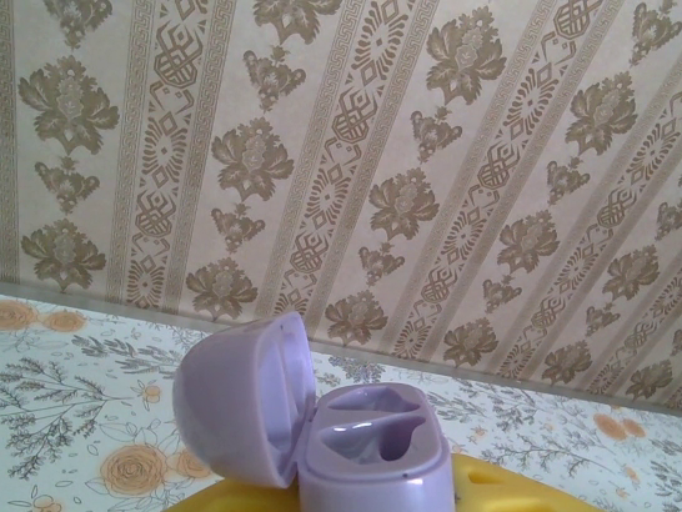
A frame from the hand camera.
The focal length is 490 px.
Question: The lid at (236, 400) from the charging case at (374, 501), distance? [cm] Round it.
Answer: Roughly 2 centimeters.

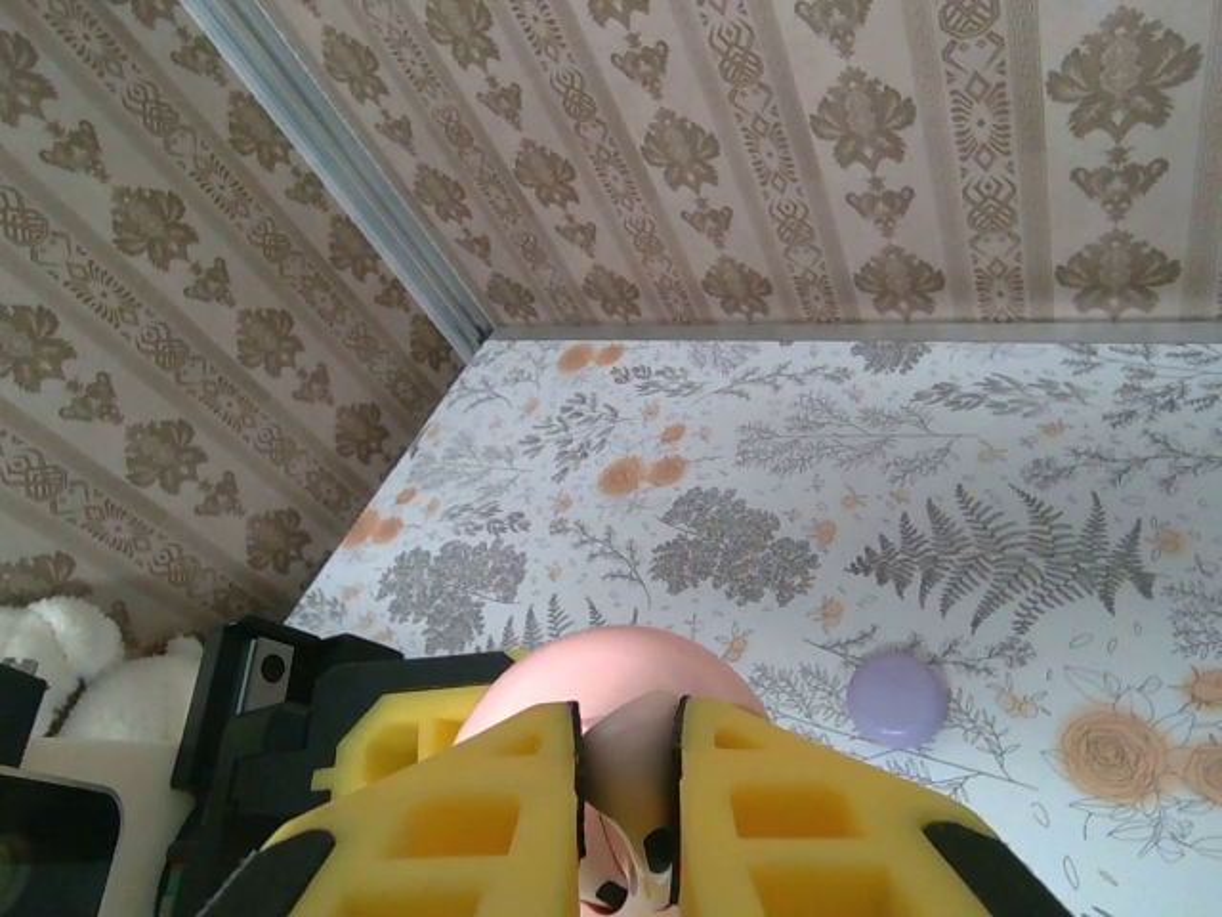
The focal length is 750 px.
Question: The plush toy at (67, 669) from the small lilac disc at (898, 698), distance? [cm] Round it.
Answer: Roughly 56 centimeters.

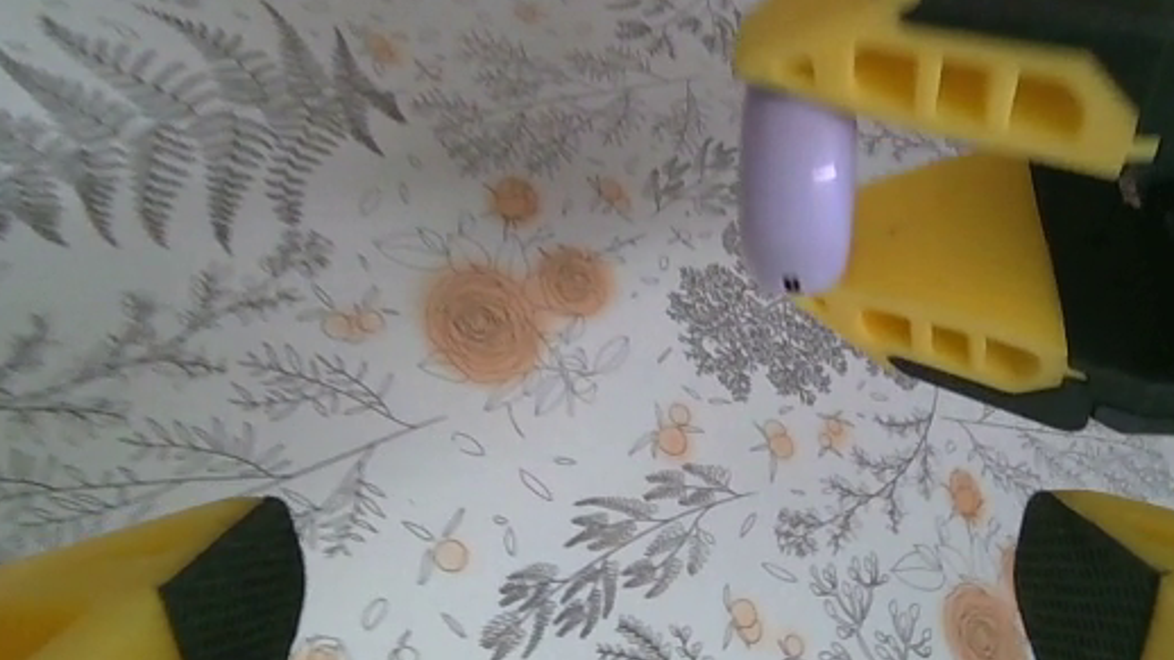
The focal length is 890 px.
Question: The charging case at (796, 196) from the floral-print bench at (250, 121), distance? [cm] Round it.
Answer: Roughly 22 centimeters.

